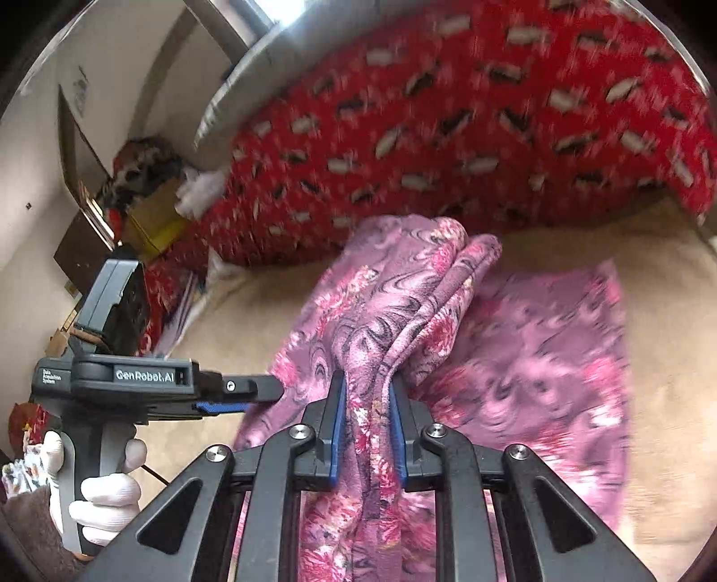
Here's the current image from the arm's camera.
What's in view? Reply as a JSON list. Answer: ["purple and pink floral cloth", "black gripper with blue-lined jaws", "handheld GenRobot.AI gripper device", "white-gloved hand", "red patterned fabric", "beige surface covering", "assorted clutter"]
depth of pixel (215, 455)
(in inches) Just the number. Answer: 2.5
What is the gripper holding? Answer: A purple and pink floral cloth
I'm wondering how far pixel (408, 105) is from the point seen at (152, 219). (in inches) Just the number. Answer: 36.9
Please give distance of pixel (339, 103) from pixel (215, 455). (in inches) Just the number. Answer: 13.9
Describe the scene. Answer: A black gripper with blue-lined jaws is handling a purple and pink floral cloth on a beige surface. On the left, a white-gloved hand holds another black gripper device labelled GenRobot.AI. Behind them is a red fabric with a penguin-like pattern, with assorted clutter at the left.
